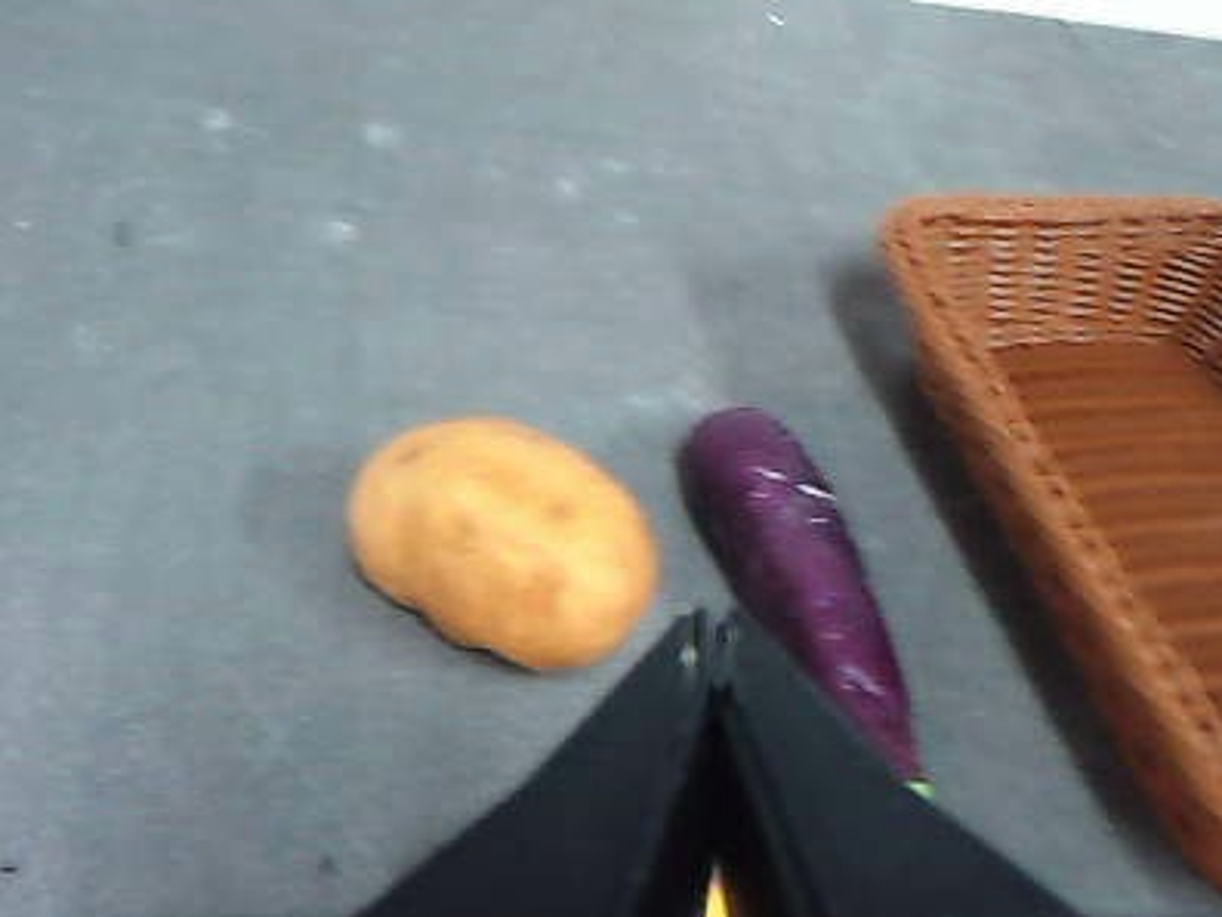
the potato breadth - 6.3 cm
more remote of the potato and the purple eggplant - The purple eggplant
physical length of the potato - 8.9 cm
